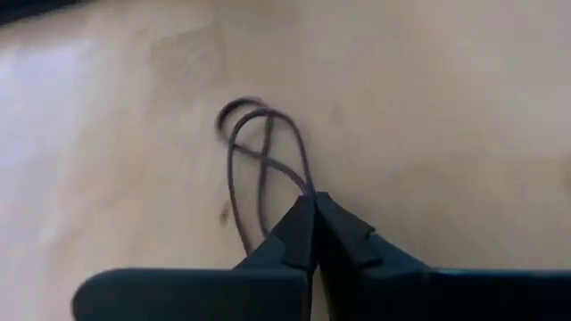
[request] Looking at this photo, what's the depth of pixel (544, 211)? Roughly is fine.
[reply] 4 in.
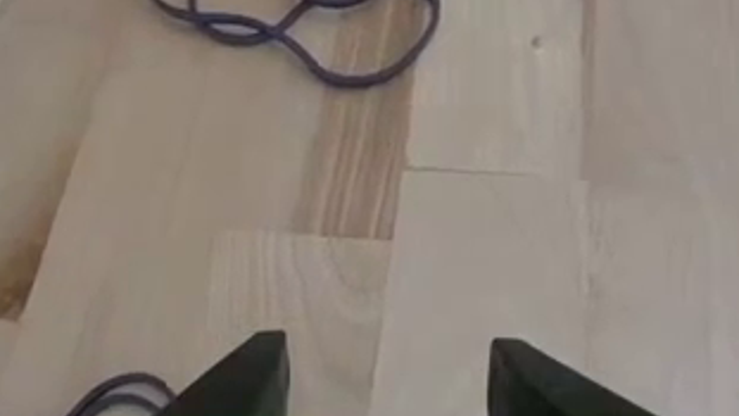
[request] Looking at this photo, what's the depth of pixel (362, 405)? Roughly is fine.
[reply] 7 in.
